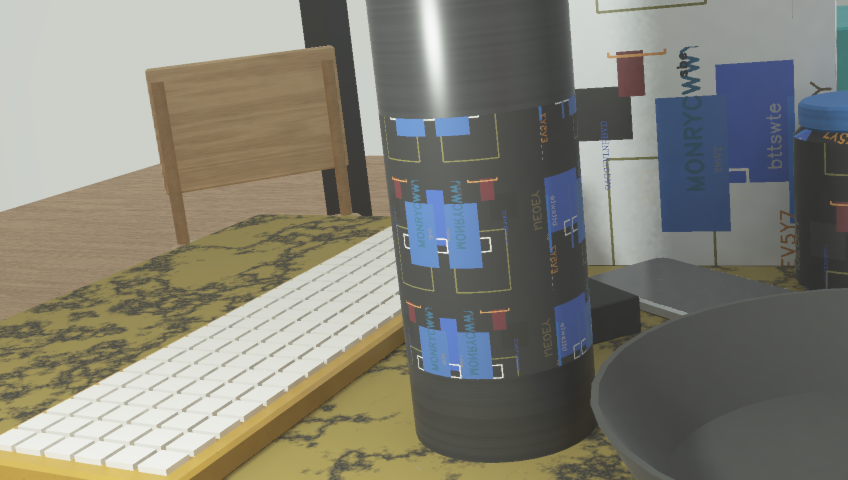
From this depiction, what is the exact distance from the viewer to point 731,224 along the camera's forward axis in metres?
0.71

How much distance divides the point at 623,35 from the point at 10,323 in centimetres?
47.7

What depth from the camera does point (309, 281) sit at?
0.73 metres

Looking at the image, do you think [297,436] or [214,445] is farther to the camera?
[297,436]

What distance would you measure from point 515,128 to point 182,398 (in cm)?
23.0

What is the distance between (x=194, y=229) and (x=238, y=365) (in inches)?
165.35

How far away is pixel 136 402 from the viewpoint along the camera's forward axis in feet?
1.78

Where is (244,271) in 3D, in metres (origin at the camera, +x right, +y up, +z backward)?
(-0.142, -0.025, -0.841)

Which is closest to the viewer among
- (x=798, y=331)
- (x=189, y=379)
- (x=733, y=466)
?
(x=733, y=466)

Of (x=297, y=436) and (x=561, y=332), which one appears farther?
(x=297, y=436)

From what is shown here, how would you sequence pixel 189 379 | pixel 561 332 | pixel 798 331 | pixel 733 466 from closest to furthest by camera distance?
1. pixel 733 466
2. pixel 561 332
3. pixel 798 331
4. pixel 189 379

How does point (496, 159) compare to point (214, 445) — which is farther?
point (214, 445)

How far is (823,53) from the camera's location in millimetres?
661

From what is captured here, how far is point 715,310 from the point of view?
1.658 ft

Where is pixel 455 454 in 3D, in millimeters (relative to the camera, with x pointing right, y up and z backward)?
(14, -97, -480)

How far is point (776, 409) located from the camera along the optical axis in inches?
19.14

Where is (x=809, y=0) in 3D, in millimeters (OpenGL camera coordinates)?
(238, 148, -656)

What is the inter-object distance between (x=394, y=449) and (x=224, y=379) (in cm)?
11.5

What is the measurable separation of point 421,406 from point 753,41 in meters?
0.34

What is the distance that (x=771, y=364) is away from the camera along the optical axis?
50.3 centimetres

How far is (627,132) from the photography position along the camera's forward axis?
0.72 metres

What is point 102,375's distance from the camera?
2.100 feet

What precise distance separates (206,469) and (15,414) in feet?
0.58
